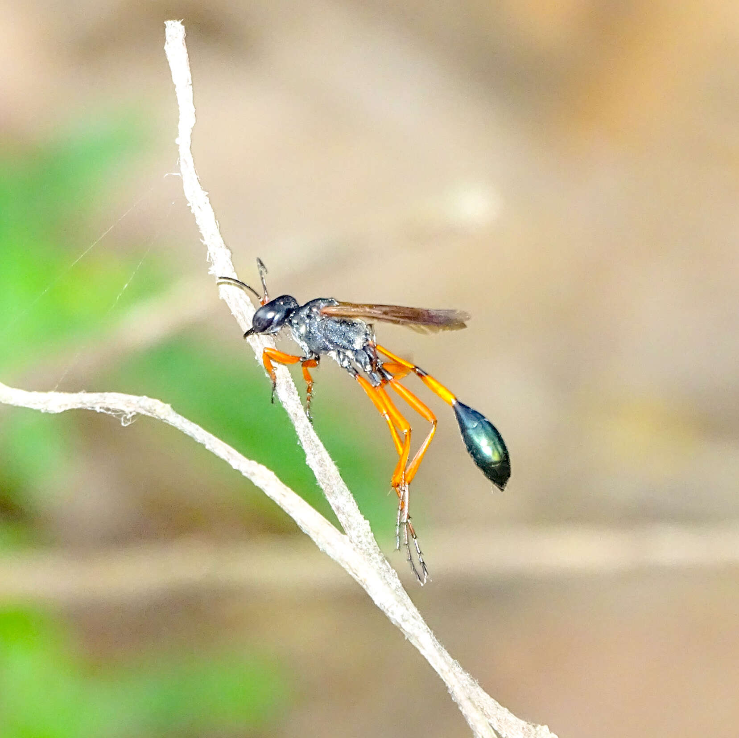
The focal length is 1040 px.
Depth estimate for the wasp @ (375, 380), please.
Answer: It's roughly 6.4 centimetres from the lens.
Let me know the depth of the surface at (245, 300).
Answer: About 6.1 centimetres from the camera.
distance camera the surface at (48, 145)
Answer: Somewhere near 6.9 centimetres.
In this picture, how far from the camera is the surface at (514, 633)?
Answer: It's roughly 7.0 centimetres from the lens.
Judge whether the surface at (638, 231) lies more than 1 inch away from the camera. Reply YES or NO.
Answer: YES
